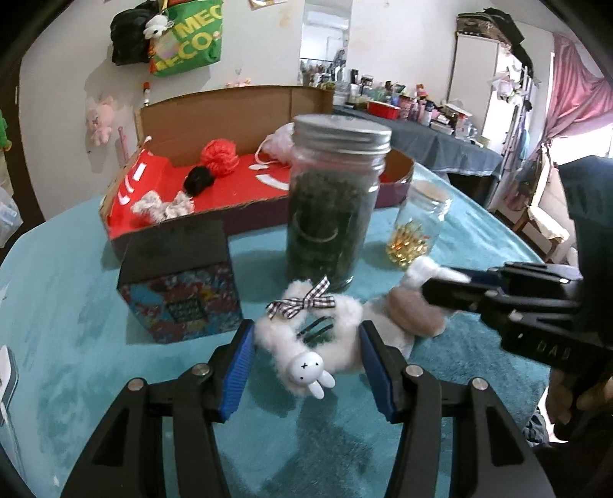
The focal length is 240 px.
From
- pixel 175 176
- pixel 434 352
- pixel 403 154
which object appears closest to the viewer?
pixel 434 352

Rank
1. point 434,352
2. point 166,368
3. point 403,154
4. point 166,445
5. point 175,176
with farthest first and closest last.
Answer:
point 175,176 > point 403,154 > point 434,352 > point 166,368 > point 166,445

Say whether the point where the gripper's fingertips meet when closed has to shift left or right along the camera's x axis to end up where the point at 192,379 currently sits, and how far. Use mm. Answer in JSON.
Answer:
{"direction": "left", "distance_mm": 40}

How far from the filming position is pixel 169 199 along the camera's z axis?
0.896 ft

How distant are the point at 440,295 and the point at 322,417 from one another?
0.103 m

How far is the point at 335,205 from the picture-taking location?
12.5 cm

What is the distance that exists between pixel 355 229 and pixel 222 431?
145 mm

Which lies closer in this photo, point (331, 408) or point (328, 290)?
point (331, 408)

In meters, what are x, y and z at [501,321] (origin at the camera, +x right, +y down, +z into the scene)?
(0.096, 0.027, 0.084)

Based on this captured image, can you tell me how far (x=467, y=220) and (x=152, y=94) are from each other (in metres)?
1.355

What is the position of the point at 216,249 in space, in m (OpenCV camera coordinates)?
(-0.048, -0.008, 0.118)

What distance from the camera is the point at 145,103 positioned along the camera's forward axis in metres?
0.717

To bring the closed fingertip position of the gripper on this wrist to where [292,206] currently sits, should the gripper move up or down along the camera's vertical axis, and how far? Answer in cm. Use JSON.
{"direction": "up", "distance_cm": 7.2}

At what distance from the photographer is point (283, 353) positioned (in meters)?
0.099

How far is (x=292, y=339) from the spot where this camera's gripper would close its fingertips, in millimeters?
27

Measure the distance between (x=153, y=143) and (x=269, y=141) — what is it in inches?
8.37

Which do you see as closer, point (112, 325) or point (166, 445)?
point (166, 445)

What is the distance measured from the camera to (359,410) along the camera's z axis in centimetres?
11.9

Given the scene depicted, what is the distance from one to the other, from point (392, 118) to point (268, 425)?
1.236 m

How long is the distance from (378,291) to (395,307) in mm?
30

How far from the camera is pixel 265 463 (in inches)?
3.64

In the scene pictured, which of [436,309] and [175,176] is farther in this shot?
[175,176]

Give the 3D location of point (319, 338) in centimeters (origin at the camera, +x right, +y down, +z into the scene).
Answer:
(0.6, 3.7, 11.4)

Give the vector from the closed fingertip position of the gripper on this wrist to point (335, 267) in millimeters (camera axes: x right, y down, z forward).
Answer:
(20, -34, 28)

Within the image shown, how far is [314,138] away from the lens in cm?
10.5

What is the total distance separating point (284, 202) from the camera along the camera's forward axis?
21.7 cm

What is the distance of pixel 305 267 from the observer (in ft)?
0.529
